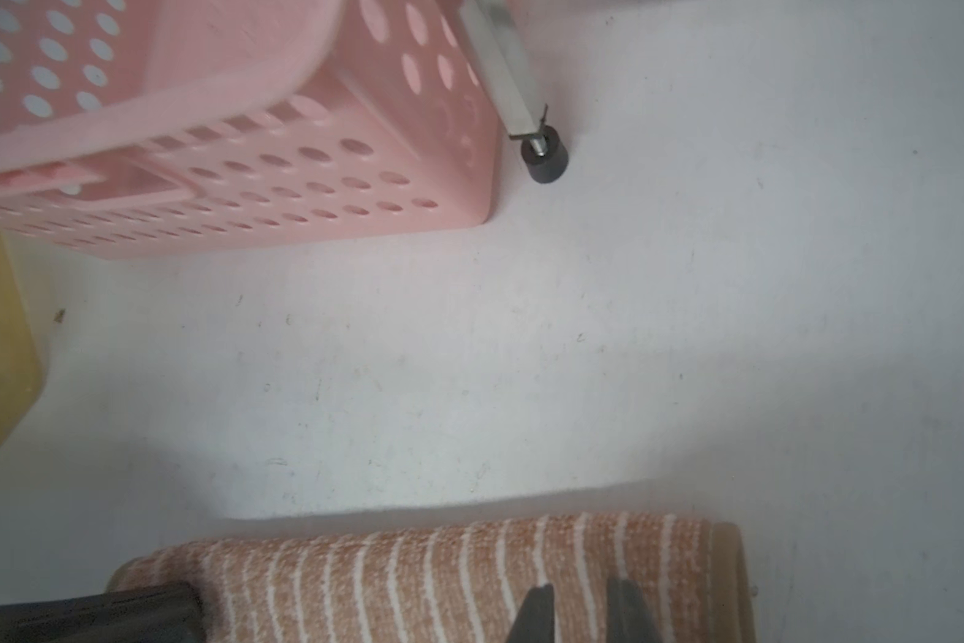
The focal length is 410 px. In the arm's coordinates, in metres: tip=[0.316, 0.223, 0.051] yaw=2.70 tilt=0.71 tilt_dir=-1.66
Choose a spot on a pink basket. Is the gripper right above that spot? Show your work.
Pink basket: pixel (154, 116)
Spot straight below the gripper: (562, 562)
Error right in the picture ≈ -0.085 m
Error up in the picture ≈ 0.103 m
Picture right, in the arm's axes = (cos(yaw), sin(yaw)) = (cos(2.70), sin(2.70)) = (-0.904, 0.427)
Picture up, in the arm's axes = (-sin(yaw), cos(yaw)) = (-0.427, -0.904)
Move = error right × picture right + error up × picture up = -0.085 × (-0.904, 0.427) + 0.103 × (-0.427, -0.904) = (0.033, -0.129) m
Goal = tip + move = (0.316, 0.223) + (0.033, -0.129) = (0.349, 0.094) m
Length of the move = √(0.033² + (-0.129)²) = 0.133 m
Lined up (within 0.02 m)? 0.133 ≥ 0.02, so no
